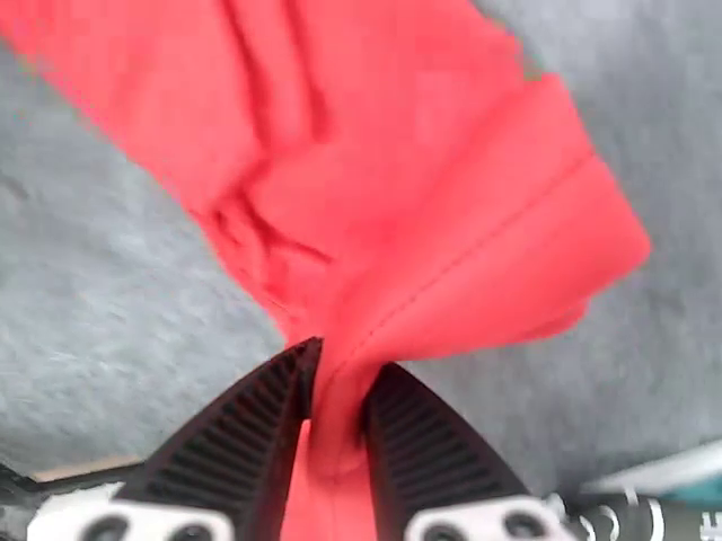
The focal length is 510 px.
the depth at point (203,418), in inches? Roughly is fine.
4 inches
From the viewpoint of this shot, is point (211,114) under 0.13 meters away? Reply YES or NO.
NO
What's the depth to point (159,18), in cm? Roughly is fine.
18 centimeters
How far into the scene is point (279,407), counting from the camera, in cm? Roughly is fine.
10 centimeters
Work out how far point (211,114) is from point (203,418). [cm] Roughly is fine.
13 centimeters
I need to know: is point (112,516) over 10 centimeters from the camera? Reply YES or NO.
NO
